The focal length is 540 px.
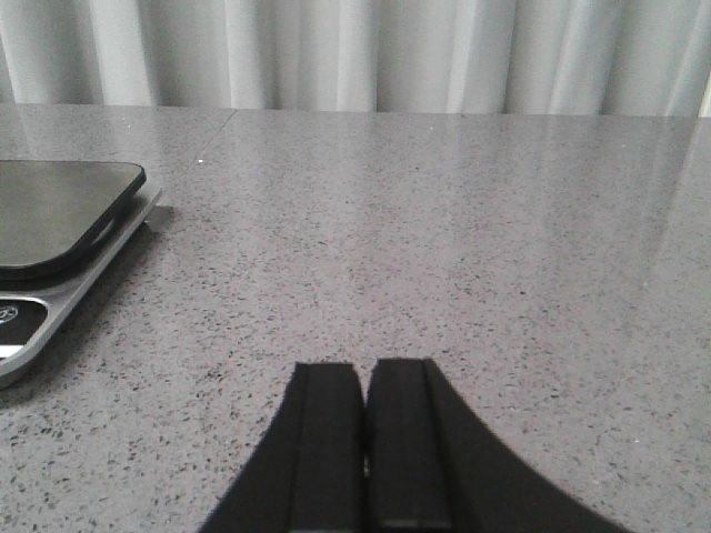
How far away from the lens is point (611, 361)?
9.90 inches

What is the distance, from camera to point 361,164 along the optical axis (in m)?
0.495

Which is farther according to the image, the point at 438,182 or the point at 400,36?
the point at 400,36

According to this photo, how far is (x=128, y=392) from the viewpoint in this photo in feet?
0.755

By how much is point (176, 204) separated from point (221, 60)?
34.9cm

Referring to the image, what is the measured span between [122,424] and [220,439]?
0.041 meters

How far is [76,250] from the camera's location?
0.270 meters

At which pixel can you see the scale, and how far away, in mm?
(54,232), 283 mm

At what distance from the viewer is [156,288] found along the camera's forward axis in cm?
30.5

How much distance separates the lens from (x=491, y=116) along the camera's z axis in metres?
0.657

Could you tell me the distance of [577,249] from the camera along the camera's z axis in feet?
1.148

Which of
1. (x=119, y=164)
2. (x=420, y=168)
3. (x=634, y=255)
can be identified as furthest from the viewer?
(x=420, y=168)

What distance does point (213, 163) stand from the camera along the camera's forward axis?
497mm

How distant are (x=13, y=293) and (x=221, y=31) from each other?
1.684ft

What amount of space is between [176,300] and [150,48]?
498 millimetres

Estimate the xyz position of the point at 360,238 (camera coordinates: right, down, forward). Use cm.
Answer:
(0.0, -1.1, 36.2)

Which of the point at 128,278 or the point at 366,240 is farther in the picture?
the point at 366,240

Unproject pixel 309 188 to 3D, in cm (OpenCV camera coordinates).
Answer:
(-4.1, -5.5, 44.3)
